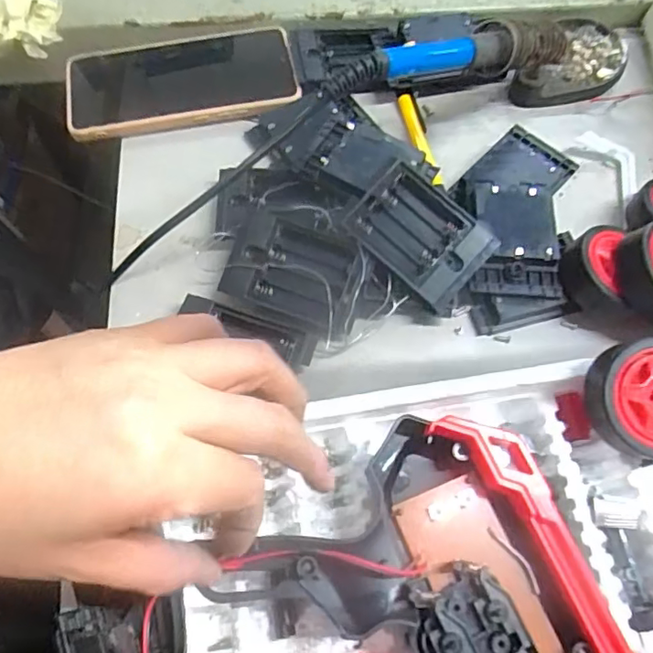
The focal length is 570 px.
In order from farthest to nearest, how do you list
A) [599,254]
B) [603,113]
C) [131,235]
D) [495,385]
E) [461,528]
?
[603,113], [131,235], [599,254], [495,385], [461,528]

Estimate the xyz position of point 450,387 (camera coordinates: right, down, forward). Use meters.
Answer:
(0.062, 0.031, 0.286)

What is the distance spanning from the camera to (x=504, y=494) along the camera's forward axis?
0.797 feet

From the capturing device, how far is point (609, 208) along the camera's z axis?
38.2 centimetres

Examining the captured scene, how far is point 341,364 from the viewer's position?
335mm

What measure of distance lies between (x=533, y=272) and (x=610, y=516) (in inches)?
5.63

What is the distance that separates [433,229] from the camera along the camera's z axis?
340mm

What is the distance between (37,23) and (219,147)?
16.3 centimetres

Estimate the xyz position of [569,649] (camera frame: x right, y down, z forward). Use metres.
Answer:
(0.096, 0.127, 0.224)

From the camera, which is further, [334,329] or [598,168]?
[598,168]

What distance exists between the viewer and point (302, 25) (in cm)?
42.7

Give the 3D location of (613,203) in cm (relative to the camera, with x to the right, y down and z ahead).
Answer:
(19.4, -8.3, 38.4)

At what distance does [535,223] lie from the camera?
1.133 feet

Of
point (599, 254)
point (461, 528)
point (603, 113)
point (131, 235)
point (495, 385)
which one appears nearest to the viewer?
point (461, 528)

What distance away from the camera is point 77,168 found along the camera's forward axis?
0.811m

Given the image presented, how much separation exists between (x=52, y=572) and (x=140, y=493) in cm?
4.3

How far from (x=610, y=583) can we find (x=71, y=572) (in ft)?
0.754

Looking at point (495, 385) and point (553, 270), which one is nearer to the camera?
point (495, 385)

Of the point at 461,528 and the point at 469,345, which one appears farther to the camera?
the point at 469,345

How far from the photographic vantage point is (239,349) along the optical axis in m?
0.199

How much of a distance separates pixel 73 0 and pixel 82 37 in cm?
3.3

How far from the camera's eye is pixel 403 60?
27.8cm

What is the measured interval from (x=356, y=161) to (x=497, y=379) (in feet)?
0.545
